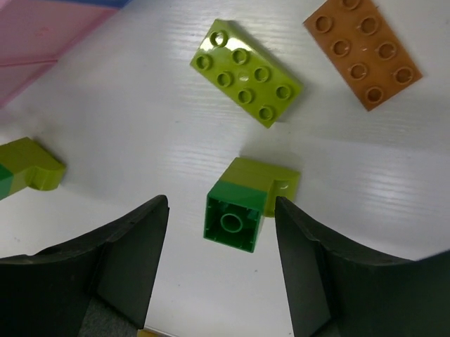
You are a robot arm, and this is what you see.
If the gripper moved sideways into the orange lego at x=350, y=31, which side of the gripper, right or left, would lead into the contact, as the camera sees it?

Right

Suppose a half-photo thumbnail must include the part of the pink bin at x=39, y=29. Which half, right or left, should it show?

Left

Would moving the gripper right in the camera's view bring it closer to the orange lego at x=350, y=31?

Yes

